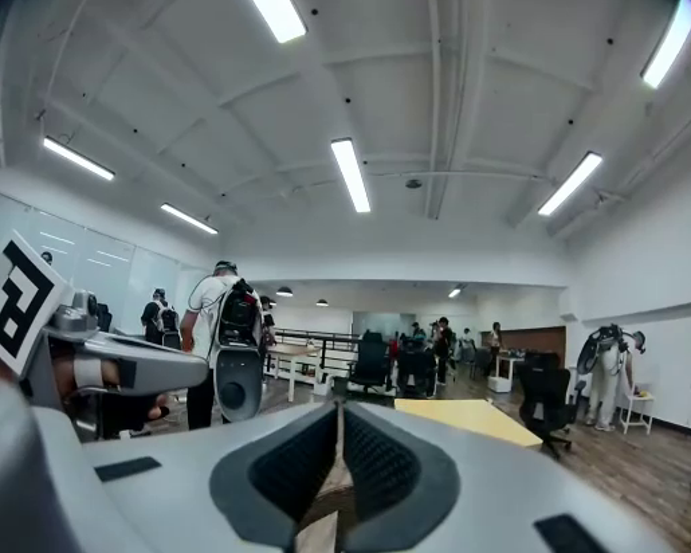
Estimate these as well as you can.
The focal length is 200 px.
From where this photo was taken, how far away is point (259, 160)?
3.03 metres.
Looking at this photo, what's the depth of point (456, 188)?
2.91 metres.
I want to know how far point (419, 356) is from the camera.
2.51 metres.
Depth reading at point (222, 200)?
3.91 metres.
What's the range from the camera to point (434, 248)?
3.60 metres.
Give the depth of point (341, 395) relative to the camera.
3.12 metres.
